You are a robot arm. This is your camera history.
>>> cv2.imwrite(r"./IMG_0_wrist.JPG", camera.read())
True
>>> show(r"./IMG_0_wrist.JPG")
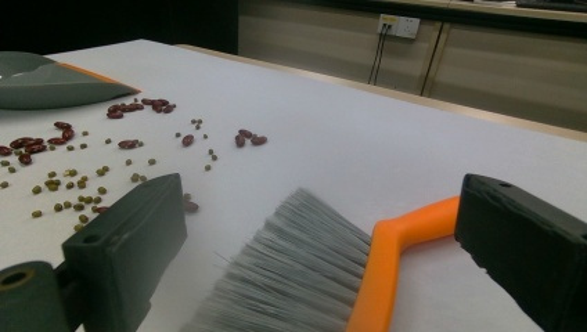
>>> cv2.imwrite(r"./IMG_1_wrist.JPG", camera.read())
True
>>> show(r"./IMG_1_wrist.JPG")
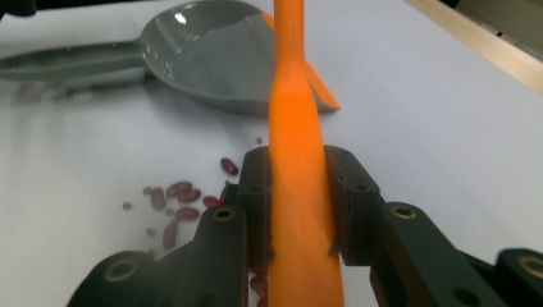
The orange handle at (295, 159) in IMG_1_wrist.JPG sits 0.09 meters from the camera.
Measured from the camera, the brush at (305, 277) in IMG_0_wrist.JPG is 0.16 meters away.
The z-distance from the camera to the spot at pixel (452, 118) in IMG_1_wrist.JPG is 0.24 meters.
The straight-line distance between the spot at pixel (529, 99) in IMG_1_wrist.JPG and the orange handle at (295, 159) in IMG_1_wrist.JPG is 0.30 meters.
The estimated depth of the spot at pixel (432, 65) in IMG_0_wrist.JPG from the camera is 1.33 meters.
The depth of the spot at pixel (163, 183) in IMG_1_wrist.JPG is 0.19 meters.
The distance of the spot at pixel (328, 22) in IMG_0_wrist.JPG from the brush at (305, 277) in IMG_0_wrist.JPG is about 1.49 meters.
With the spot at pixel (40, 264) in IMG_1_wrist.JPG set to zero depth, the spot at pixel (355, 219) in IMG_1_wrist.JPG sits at -0.08 meters.
